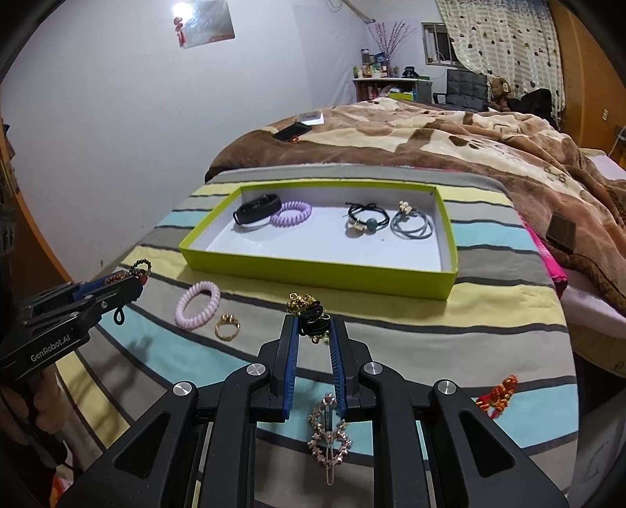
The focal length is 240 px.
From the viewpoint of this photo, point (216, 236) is 0.303 m away.
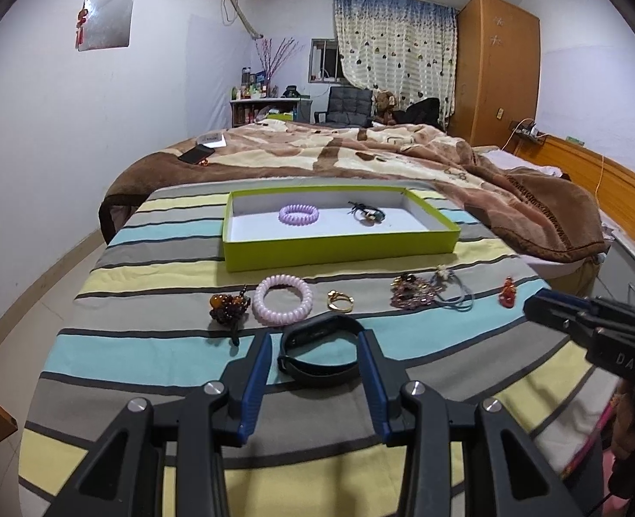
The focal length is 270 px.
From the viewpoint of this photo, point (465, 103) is 1.746 m away.
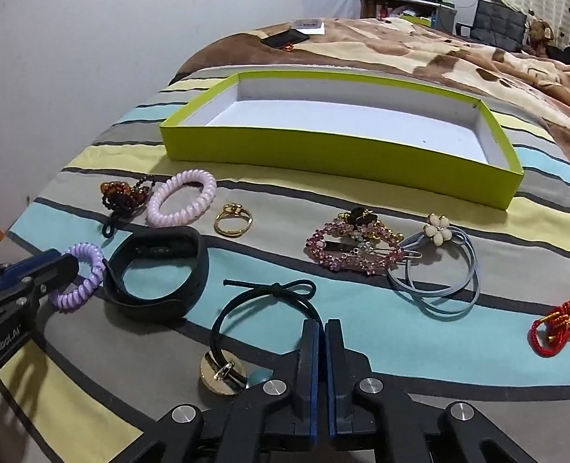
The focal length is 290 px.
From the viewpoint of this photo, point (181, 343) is 0.123 m away.
